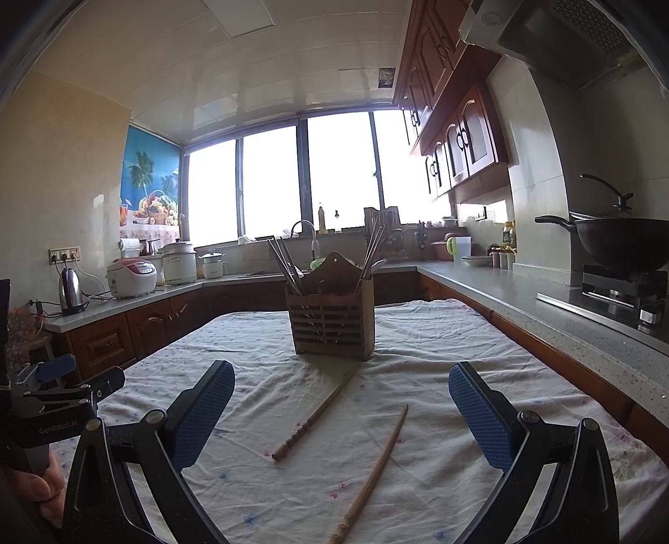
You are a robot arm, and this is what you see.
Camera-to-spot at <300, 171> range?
219.3 centimetres
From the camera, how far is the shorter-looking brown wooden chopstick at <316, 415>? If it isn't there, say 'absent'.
27.0 centimetres
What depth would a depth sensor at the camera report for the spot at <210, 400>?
7.7 centimetres
